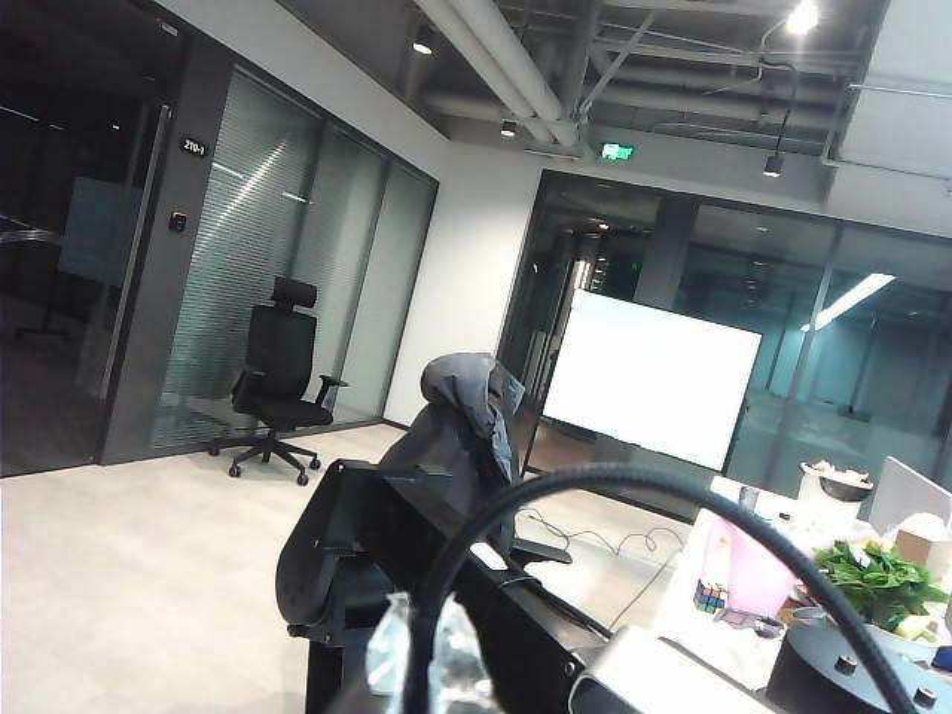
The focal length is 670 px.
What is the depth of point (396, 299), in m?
4.90
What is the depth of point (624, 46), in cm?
358.8
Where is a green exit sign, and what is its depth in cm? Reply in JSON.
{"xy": [616, 152], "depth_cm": 457.2}
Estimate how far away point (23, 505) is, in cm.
247.5
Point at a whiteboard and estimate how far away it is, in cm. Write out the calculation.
Pixel: (649, 378)
Edges: (559, 355), (740, 402)
Size in the image = sqrt((740 - 559)^2 + (402 - 355)^2) = 187 px
True size ≈ 80.4 cm
Distance = focal length * true size / size in the image = 670 * 80.4 / 187 = 288.1 cm
